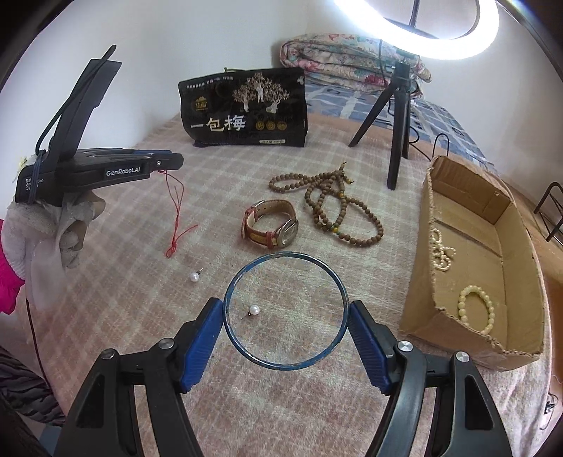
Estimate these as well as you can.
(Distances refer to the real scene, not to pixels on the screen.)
As the crow flies, the spot at pixel x=329, y=143 to the spot at pixel x=104, y=278 is 16.8 inches.
In this image, the depth of the spot at pixel x=378, y=231 is roughly 9.1 inches.
The estimated depth of the spot at pixel x=383, y=361 from the camera is 2.5 inches.
The additional distance from the camera to the spot at pixel x=177, y=185, beyond the spot at pixel x=355, y=256, is 3.4 inches.
Of the spot at pixel x=206, y=140 and the spot at pixel x=104, y=278, the one in front from the camera's view is the spot at pixel x=104, y=278.
